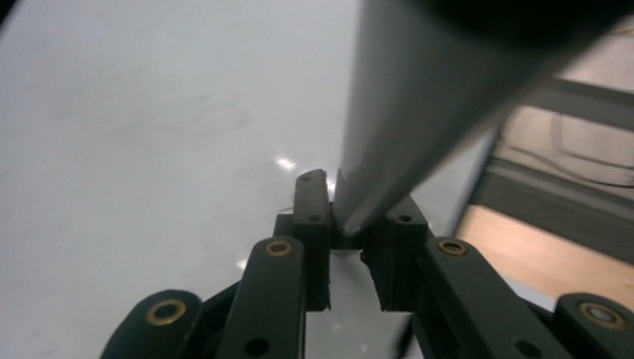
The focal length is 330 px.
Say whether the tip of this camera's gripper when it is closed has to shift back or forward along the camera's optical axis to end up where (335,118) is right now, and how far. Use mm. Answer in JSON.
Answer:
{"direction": "forward", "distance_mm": 24}

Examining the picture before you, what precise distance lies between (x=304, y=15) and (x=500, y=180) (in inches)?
57.46

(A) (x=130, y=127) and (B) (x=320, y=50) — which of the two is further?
(A) (x=130, y=127)

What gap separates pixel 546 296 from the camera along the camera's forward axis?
0.273 m

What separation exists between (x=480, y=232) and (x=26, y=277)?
36.2 centimetres

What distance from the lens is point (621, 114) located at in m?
1.215

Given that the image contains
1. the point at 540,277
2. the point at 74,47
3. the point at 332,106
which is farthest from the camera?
the point at 540,277

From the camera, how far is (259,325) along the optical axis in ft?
0.164

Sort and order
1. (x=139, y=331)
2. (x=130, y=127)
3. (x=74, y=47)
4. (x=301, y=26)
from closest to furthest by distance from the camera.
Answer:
(x=139, y=331) < (x=301, y=26) < (x=130, y=127) < (x=74, y=47)

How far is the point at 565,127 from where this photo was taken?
4.972 feet

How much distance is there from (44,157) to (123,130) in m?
0.070

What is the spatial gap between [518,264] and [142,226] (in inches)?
12.29

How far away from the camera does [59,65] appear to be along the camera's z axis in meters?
0.234

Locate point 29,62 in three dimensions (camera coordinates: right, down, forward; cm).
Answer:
(-22.3, -9.1, 25.1)

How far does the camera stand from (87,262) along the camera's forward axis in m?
0.168

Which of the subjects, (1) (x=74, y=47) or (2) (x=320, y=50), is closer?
(2) (x=320, y=50)

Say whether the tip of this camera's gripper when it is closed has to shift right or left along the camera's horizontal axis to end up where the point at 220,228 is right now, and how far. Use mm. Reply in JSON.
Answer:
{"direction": "left", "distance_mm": 51}

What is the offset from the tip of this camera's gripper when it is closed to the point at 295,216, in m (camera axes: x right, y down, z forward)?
(-0.014, 0.003, -0.029)

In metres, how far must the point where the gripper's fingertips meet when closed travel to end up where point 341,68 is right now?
0.063

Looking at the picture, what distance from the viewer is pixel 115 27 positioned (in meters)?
0.220

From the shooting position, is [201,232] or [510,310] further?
[201,232]

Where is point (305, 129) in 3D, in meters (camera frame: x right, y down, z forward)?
(-0.005, -0.021, 0.140)

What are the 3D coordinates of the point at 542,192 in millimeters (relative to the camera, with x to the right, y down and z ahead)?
(917, 53, 1312)

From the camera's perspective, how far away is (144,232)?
15.9cm

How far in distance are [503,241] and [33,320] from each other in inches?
14.45

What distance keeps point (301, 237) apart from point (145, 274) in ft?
0.359

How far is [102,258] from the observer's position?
0.166 metres
